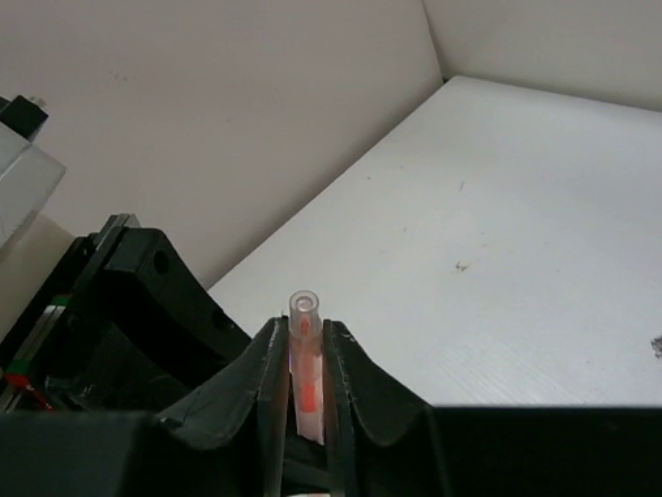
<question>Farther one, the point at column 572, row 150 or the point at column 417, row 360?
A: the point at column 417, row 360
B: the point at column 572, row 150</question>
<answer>B: the point at column 572, row 150</answer>
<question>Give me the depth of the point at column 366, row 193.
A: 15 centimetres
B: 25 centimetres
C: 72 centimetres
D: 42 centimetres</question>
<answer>C: 72 centimetres</answer>
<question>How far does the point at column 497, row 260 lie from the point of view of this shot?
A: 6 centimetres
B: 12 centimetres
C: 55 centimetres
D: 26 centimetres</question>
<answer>C: 55 centimetres</answer>
